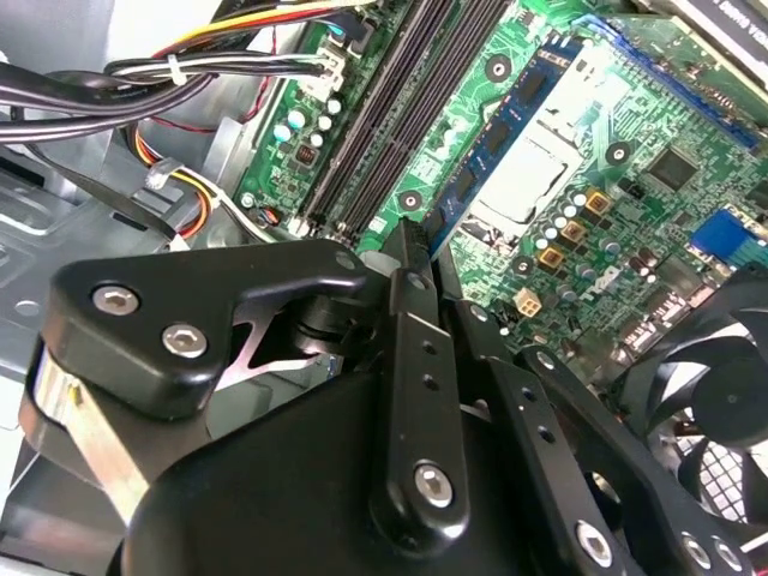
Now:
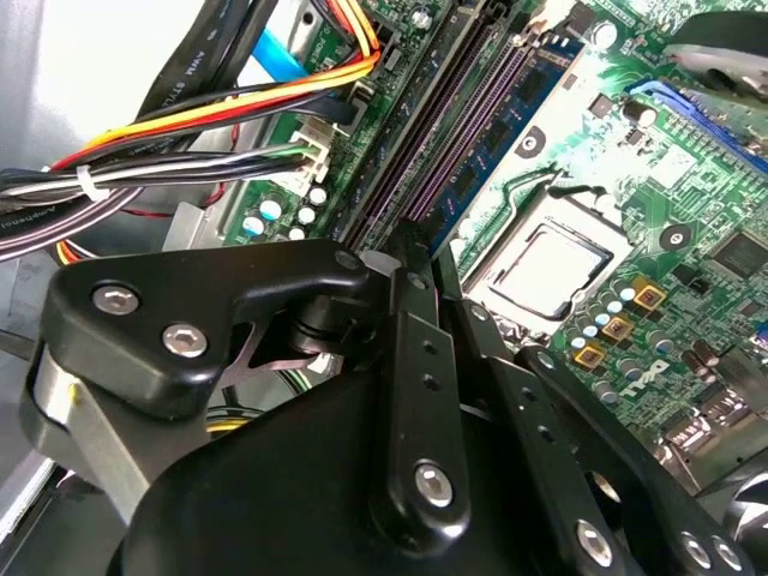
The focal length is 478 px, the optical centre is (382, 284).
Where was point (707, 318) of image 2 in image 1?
[648, 227]
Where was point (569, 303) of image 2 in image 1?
[533, 208]
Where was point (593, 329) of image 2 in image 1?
[553, 231]
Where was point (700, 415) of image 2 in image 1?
[648, 320]
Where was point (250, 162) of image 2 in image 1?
[286, 63]
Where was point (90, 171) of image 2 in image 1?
[177, 57]
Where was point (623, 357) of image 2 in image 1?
[581, 262]
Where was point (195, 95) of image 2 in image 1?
[252, 5]
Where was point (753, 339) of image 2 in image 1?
[686, 246]
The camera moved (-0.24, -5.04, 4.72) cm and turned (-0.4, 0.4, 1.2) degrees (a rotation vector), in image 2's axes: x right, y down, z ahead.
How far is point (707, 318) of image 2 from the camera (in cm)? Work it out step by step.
Match in image 1: (648, 227)
Lens distortion: small
With the camera's turn undone = (648, 227) rotated by (0.4, -0.4, -1.2) degrees = (643, 218)
Shift in y = 218 − 318 = -100 px
Pixels from centre = 218 − 284 = -66 px
Depth = (focal length × move down − pixels from centre × move ahead) ÷ shift = (478 × (-5.04) − (-66) × 4.72) ÷ (-100) = (-2409.12 − (-311.52)) ÷ (-100) = -2097.6 ÷ (-100) = 21.0 cm
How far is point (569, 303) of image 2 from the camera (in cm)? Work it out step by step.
Match in image 1: (533, 208)
Lens distortion: small
With the camera's turn undone = (533, 208) rotated by (0.4, -0.4, -1.2) degrees = (528, 202)
Shift in y = 202 − 303 = -101 px
Pixels from centre = 202 − 284 = -82 px
Depth = (focal length × move down − pixels from centre × move ahead) ÷ shift = (478 × (-5.04) − (-82) × 4.72) ÷ (-101) = (-2409.12 − (-387.04)) ÷ (-101) = -2022.08 ÷ (-101) = 20.0 cm
